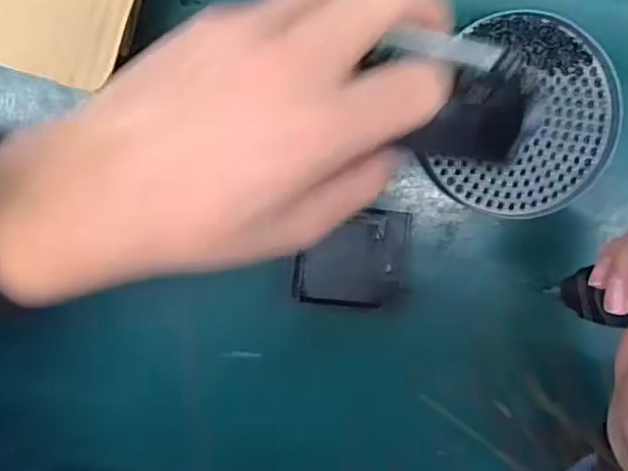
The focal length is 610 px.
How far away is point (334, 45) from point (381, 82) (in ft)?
0.07

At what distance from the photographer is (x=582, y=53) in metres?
0.34

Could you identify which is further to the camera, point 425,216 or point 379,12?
point 425,216

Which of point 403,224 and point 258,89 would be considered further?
point 403,224

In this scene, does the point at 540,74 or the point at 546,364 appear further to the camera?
the point at 546,364

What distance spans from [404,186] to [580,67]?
0.396 feet

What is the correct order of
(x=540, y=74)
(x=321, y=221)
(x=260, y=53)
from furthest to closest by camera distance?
(x=540, y=74), (x=321, y=221), (x=260, y=53)

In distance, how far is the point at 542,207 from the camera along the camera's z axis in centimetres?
35.1

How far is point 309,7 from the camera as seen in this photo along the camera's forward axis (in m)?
0.20

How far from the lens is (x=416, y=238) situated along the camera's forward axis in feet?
1.21

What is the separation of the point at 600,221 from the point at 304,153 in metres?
0.24

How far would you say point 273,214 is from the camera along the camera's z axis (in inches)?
8.29

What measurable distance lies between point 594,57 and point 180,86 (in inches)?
9.74

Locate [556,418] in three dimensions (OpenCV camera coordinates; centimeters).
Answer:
(15.6, 11.8, 38.5)

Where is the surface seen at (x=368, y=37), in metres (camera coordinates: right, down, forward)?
(0.019, -0.068, 0.207)

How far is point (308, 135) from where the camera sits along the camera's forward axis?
0.671ft

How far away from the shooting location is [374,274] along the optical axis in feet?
1.21

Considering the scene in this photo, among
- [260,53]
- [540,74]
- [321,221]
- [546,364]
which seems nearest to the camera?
[260,53]

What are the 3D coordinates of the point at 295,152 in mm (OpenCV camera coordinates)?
(-6, -28, 205)

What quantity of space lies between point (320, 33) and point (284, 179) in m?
0.05

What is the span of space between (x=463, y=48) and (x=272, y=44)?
9.5 cm

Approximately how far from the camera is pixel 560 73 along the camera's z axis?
0.34m

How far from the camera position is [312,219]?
8.86 inches
